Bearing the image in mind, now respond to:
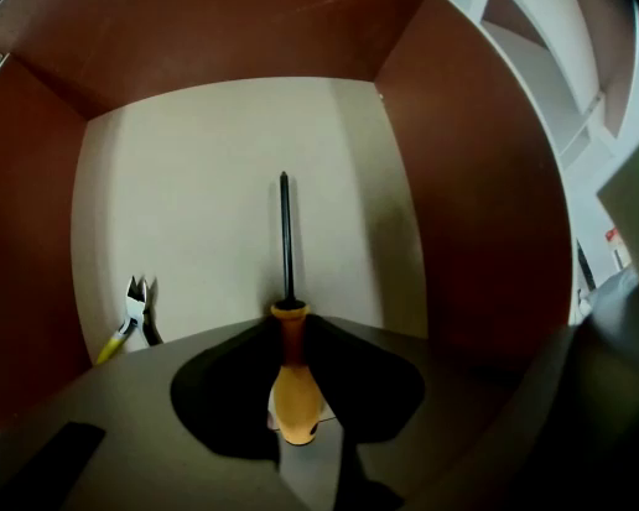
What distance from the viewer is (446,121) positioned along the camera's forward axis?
85 mm

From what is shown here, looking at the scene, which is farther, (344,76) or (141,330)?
(344,76)

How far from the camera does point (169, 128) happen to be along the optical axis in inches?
3.63

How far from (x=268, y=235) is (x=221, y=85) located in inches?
5.16

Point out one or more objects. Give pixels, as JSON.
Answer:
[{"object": "screwdriver", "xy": [286, 251]}, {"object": "open drawer", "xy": [25, 279]}]

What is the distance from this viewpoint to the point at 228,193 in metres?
0.104

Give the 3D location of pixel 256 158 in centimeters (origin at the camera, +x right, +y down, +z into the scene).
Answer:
(-4.0, -6.3, 10.8)

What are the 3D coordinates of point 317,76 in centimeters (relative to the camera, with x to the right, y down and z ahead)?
(0.3, -15.1, 11.7)

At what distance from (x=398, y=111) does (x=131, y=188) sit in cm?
20.8

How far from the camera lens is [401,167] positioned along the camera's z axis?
0.423 ft

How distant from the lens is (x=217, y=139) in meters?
0.101

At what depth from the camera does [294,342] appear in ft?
0.343

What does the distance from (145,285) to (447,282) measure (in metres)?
0.197

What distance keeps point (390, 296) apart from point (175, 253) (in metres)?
0.146

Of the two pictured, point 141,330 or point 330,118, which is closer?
point 141,330

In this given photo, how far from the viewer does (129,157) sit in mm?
85

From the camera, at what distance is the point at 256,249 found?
0.109 m
